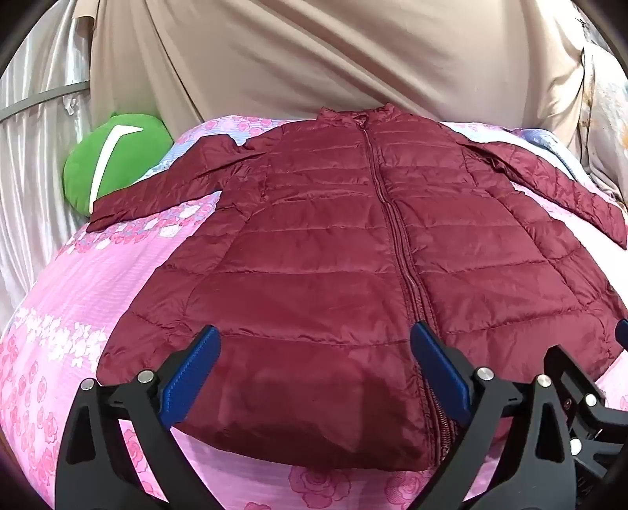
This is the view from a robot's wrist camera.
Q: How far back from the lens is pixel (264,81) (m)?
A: About 0.446 metres from the camera.
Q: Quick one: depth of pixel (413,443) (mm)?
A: Close to 82 millimetres.
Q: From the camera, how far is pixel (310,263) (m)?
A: Roughly 0.195 metres.
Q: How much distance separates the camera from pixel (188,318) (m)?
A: Close to 0.158 metres.
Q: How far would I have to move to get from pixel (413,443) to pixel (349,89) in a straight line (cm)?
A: Roughly 60.8 centimetres.
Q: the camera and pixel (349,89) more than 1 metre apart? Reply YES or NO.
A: NO.
